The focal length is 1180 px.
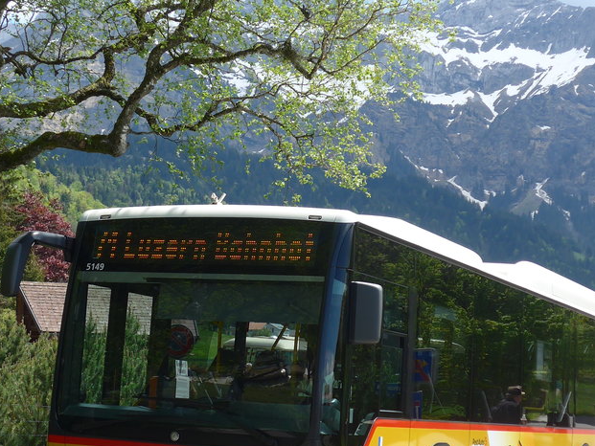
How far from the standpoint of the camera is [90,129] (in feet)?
64.9

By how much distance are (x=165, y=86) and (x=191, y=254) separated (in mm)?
9791

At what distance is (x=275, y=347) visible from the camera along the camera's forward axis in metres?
9.36

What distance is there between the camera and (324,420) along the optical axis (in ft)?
30.2

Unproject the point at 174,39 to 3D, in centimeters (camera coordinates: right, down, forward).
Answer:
(-177, -264, 1704)

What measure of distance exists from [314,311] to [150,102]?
10.6 m

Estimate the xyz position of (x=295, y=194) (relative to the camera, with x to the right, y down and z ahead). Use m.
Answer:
(-0.03, -0.41, 17.18)

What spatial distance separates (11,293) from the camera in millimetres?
9493

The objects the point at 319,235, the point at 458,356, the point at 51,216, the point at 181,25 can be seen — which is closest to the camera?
the point at 319,235

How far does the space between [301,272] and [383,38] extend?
9.84 metres

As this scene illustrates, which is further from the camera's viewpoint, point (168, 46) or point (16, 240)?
point (168, 46)

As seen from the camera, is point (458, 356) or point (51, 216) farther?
point (51, 216)

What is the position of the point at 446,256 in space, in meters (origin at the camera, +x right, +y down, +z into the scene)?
(1.46, 0.33, 11.64)

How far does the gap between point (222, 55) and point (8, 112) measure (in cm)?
336

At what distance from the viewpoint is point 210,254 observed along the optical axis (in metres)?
9.88

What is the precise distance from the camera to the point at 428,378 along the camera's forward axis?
11.0m

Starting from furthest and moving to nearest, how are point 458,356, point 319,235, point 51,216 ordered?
point 51,216 → point 458,356 → point 319,235

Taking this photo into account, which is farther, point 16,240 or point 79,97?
point 79,97

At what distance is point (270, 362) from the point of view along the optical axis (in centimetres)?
936

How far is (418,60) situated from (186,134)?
434cm

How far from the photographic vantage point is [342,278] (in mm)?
9520

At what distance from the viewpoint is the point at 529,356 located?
14.1 meters

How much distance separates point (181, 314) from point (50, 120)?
31.4 feet
